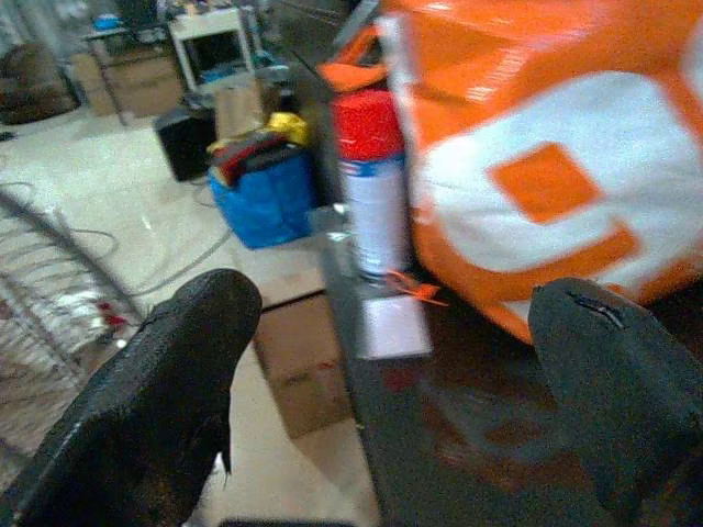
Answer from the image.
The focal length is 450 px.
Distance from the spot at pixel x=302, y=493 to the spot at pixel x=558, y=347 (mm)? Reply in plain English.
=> About 1023 millimeters.
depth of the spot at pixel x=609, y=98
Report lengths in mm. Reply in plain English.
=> Depth: 241 millimeters.
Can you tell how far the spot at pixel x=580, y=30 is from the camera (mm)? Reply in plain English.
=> That's 229 millimeters.
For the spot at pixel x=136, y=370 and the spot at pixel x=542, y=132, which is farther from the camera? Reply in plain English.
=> The spot at pixel x=542, y=132 is farther.
